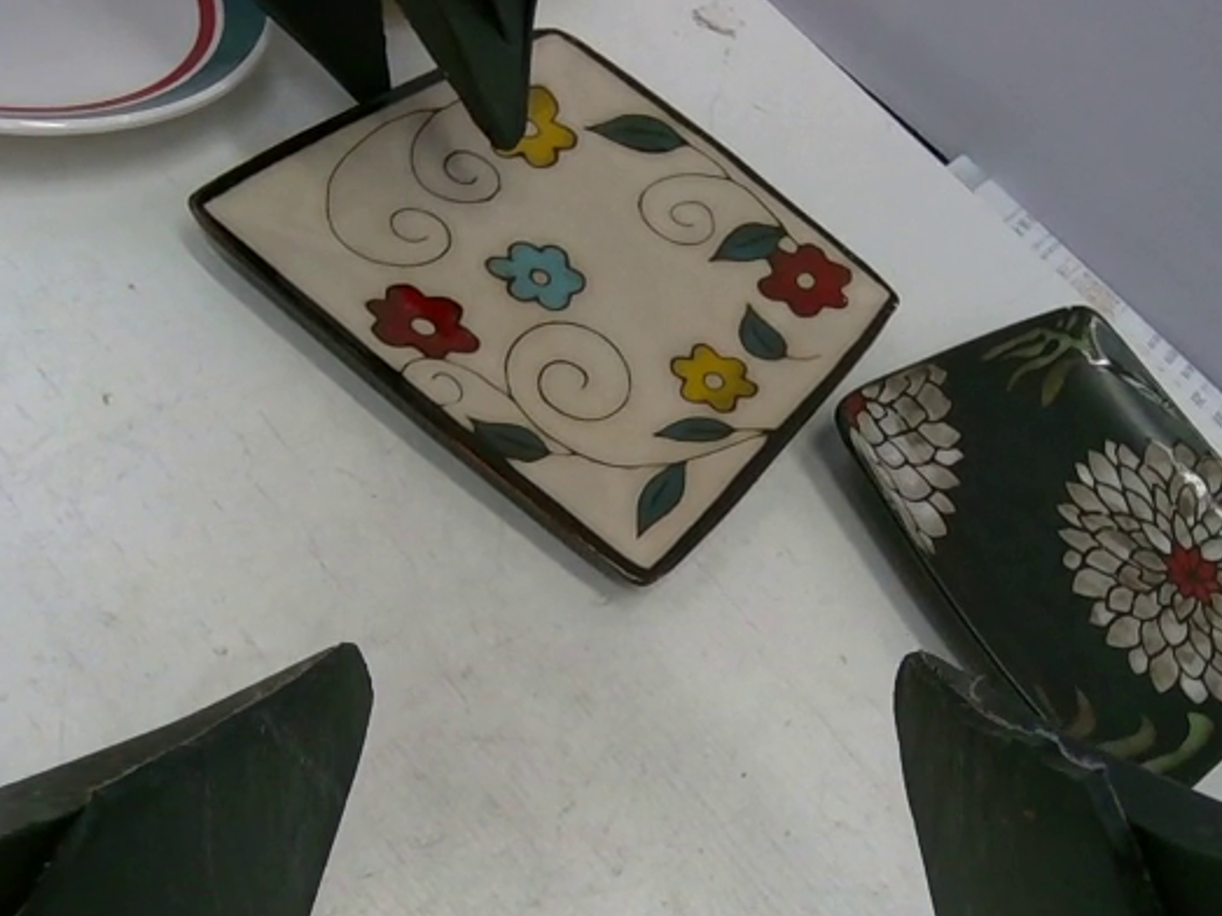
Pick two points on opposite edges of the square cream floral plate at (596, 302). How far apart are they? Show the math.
Real span ≈ 21.2 cm
Edge pixels: (359, 108), (774, 454)
Apparent span = sqrt((774 - 359)^2 + (454 - 108)^2) = 540 px
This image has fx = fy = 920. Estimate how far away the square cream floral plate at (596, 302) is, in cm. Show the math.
Distance = focal length * real span / apparent span = 920 * 21.2 / 540 = 36.1 cm
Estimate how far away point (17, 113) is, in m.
0.305
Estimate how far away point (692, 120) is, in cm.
45.6
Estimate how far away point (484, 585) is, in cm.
30.3
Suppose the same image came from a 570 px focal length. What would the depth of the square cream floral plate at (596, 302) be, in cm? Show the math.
Distance = focal length * real span / apparent span = 570 * 21.2 / 540 = 22.4 cm
